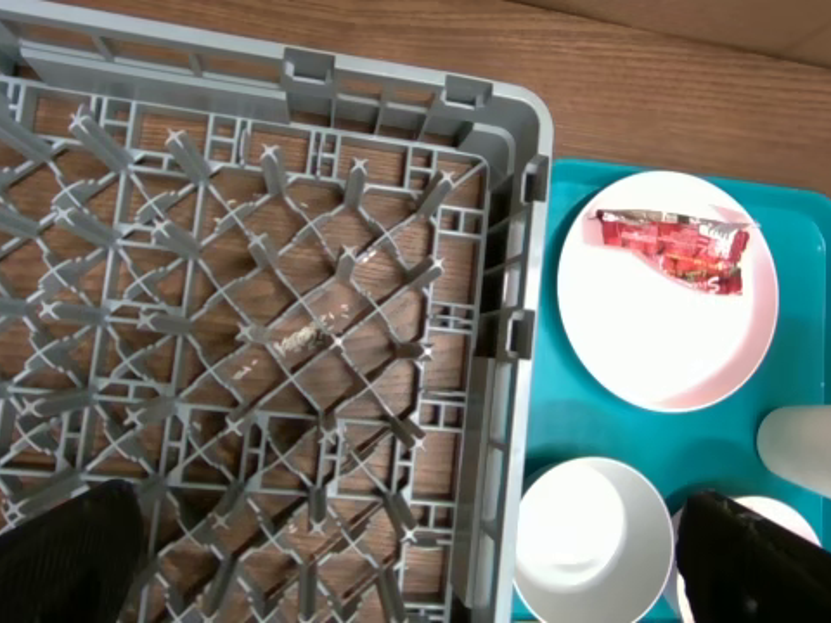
Operator: Please say whether the smaller pink plate located at (670, 340) lies to the right of the robot's hand.
A: Yes B: No
Robot: A
Operator: The smaller pink plate located at (670, 340) — depth?
A: 0.243 metres B: 0.826 metres C: 0.448 metres
Robot: C
Operator: Before grasping the red wrapper located at (689, 244), does the gripper need to go left?
A: No B: Yes
Robot: A
Operator: how far till the fingertips are even with the red wrapper located at (689, 244)
A: 0.343 metres B: 0.499 metres
Robot: A
